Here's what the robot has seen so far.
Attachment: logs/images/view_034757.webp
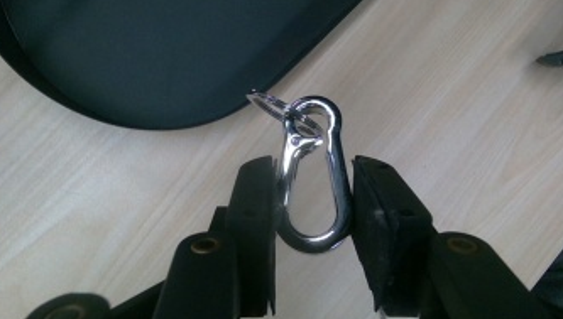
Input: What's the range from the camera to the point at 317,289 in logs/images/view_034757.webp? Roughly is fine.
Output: 220 mm
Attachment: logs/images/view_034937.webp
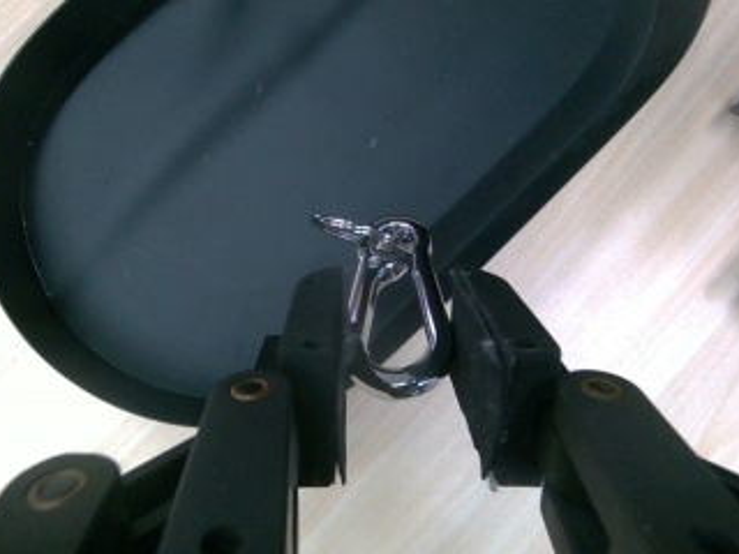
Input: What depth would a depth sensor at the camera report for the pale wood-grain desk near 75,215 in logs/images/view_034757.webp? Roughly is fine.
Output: 190 mm
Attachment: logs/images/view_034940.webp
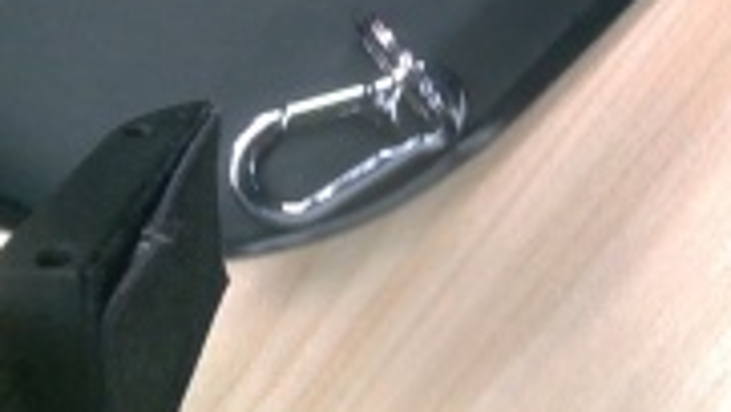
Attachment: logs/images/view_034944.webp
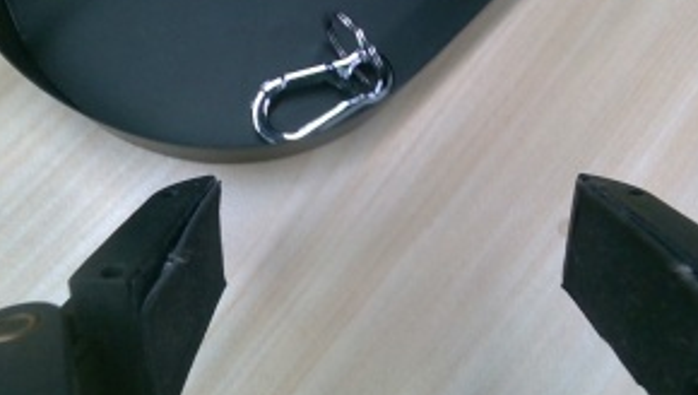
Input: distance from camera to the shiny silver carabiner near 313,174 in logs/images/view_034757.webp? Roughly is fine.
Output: 214 mm
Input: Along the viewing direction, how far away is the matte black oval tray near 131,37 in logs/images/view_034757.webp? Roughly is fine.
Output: 190 mm
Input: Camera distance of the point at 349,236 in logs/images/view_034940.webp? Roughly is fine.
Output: 177 mm
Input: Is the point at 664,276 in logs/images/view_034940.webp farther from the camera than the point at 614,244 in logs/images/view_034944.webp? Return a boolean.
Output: true
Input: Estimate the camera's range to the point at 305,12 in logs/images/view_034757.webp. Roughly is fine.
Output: 206 mm
